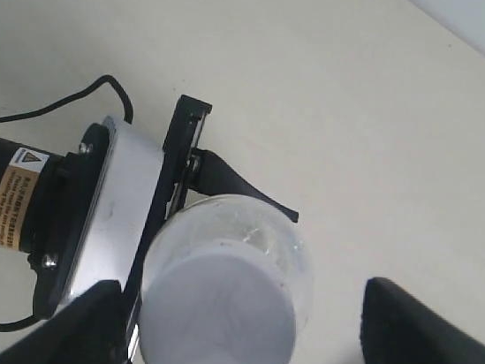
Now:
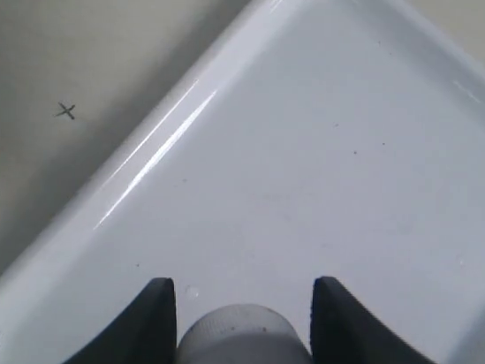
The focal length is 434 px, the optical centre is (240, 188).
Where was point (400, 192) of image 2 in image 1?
out of view
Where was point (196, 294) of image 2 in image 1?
out of view
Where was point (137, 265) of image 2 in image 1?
out of view
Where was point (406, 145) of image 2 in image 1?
out of view
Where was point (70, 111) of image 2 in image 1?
out of view
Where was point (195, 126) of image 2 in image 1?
out of view
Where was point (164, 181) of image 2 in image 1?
out of view
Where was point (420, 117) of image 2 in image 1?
out of view
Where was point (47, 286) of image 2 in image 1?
out of view
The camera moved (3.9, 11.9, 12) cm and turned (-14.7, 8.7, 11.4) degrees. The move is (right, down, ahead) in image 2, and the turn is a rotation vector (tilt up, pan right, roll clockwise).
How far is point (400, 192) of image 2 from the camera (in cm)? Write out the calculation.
Match in image 1: out of view, so can't triangulate
Depth ≈ 20.8 cm
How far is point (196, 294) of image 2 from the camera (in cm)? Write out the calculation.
Match in image 1: out of view, so can't triangulate
Depth ≈ 19.7 cm
